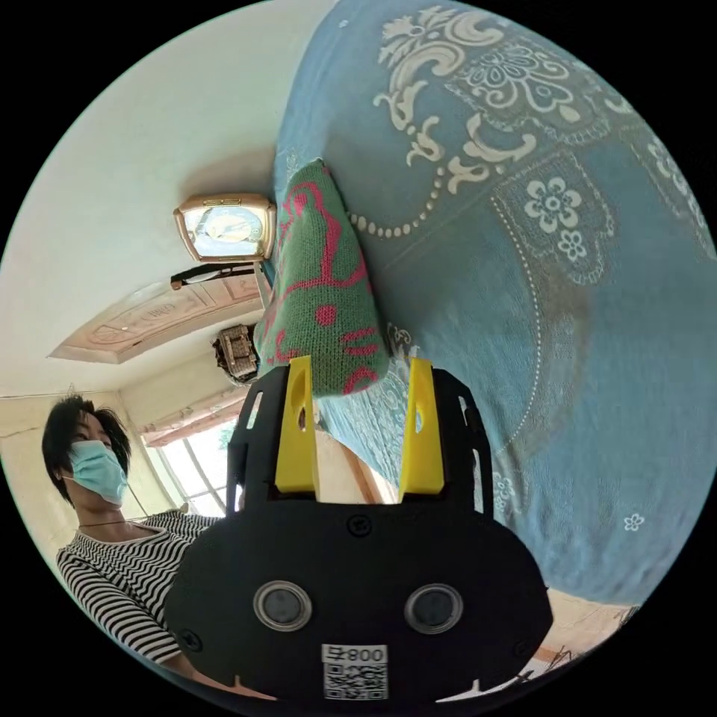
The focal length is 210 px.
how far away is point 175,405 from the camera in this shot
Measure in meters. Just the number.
2.867

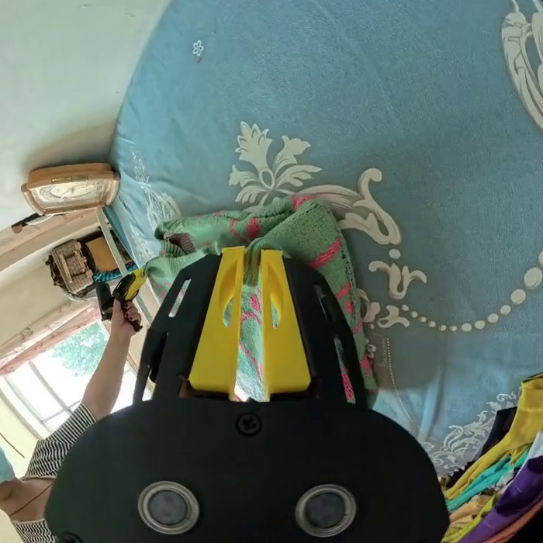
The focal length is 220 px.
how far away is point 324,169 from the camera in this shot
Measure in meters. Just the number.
0.233

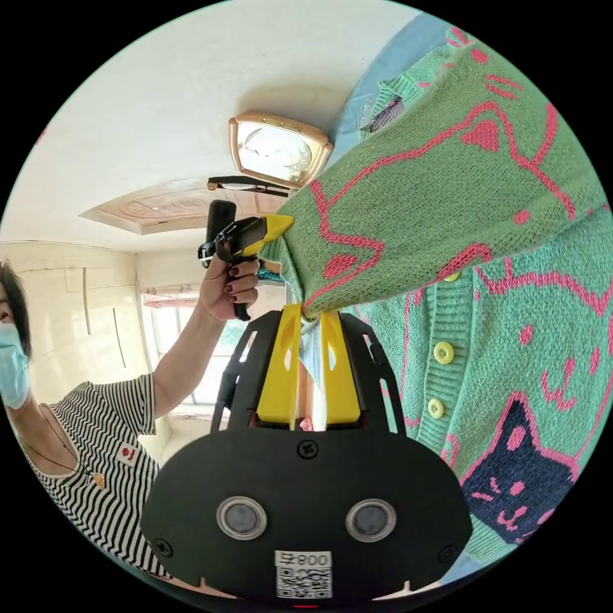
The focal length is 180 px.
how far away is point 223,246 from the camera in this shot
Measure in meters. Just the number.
0.190

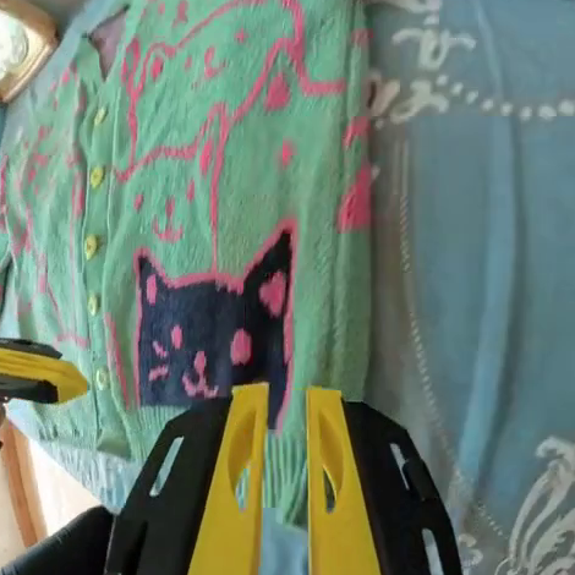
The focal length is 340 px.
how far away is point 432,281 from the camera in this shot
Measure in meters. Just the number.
0.242

